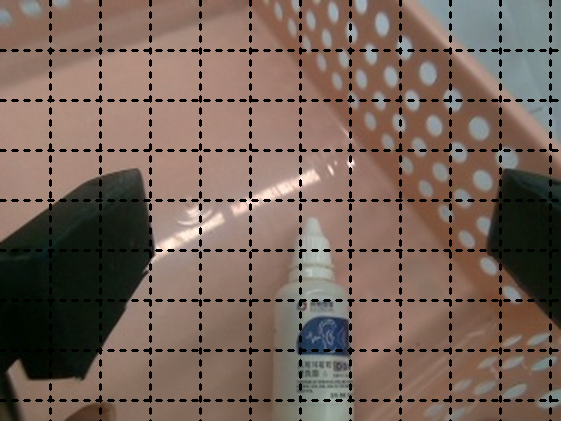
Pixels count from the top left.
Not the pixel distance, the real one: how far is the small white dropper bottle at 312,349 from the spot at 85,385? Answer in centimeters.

9.6 cm

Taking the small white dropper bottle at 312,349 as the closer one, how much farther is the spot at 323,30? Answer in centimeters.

5.3 cm

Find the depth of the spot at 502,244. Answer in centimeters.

8.5 cm

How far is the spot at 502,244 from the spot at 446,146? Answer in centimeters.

8.0 cm

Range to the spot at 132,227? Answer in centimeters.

8.4 cm

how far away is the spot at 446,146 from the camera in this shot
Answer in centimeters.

15.6 cm

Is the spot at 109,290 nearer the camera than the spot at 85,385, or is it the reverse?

the spot at 109,290

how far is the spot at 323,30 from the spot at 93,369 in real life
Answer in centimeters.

18.9 cm

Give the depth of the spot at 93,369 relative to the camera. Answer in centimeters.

16.2 cm

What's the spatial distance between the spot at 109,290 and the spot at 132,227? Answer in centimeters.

1.5 cm

